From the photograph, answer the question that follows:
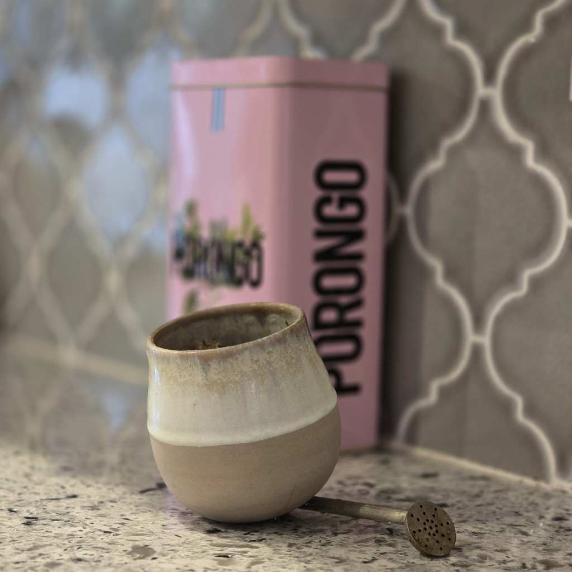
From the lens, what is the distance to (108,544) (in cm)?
55

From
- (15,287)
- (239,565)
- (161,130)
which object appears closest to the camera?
(239,565)

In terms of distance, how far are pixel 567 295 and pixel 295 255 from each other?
21cm

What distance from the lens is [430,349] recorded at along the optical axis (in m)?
0.75

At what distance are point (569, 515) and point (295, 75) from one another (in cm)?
38

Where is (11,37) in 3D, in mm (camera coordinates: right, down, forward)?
(-366, -331, 1185)

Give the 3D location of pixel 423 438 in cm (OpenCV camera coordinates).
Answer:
(12, 13, 76)

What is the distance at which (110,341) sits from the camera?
1076 millimetres

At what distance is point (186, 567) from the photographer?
0.52 metres

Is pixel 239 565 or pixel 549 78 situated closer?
pixel 239 565

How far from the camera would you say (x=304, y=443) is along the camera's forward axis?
1.75 ft

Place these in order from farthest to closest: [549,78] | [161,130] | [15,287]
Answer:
[15,287]
[161,130]
[549,78]

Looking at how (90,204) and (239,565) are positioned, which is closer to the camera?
(239,565)

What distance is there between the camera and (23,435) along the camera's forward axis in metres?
0.80

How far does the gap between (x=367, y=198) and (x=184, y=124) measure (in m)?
0.17

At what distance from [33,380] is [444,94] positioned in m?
0.58

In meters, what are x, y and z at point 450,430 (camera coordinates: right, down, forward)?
(0.14, 0.12, 0.74)

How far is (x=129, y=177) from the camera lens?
1029mm

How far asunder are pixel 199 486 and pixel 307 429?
74mm

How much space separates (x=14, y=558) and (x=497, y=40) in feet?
1.63

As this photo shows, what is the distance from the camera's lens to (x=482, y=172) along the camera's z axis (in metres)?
0.70

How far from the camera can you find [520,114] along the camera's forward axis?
666 mm
